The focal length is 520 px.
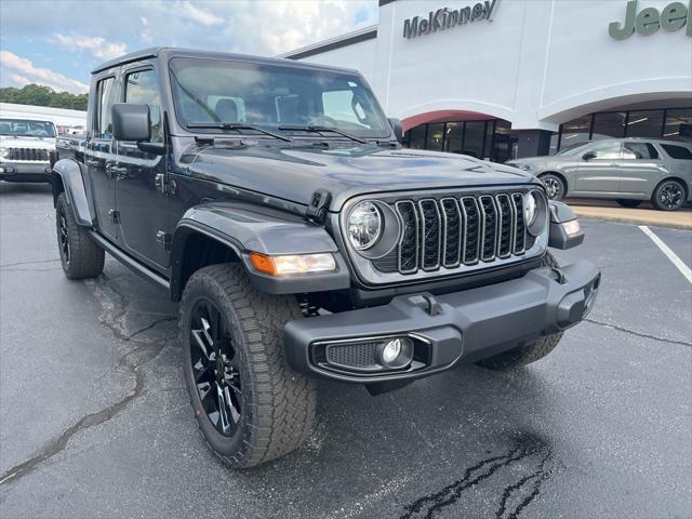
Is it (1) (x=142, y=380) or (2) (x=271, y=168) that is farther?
(1) (x=142, y=380)

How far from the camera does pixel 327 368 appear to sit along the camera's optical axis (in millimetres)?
1904

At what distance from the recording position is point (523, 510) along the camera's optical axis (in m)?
2.16

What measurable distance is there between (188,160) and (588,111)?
14.5m

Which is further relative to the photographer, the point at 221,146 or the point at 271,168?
the point at 221,146

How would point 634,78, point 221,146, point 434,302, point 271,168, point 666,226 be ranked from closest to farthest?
point 434,302 → point 271,168 → point 221,146 → point 666,226 → point 634,78

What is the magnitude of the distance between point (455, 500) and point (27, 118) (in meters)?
14.6

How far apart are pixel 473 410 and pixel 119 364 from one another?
225cm

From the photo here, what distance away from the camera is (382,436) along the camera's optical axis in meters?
2.66

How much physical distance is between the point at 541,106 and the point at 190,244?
14.2 meters

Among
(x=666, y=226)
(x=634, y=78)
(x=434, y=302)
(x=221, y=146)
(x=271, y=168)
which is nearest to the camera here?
(x=434, y=302)

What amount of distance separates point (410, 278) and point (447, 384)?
132cm

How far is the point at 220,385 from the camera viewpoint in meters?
2.45

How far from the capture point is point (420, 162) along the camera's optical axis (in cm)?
260

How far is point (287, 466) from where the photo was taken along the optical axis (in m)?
2.41

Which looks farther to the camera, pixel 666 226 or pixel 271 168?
pixel 666 226

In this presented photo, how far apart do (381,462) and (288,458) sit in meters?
0.44

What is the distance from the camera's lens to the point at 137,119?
116 inches

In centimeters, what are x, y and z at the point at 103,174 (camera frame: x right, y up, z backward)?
(-191, 67, -411)

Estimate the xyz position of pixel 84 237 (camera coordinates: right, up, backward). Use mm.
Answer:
(-2477, 210, -4957)

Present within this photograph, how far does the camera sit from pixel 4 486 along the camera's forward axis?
2.23 m

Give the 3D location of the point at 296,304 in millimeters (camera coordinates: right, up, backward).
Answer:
(-204, -186, -2162)

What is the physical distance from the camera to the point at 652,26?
1216cm
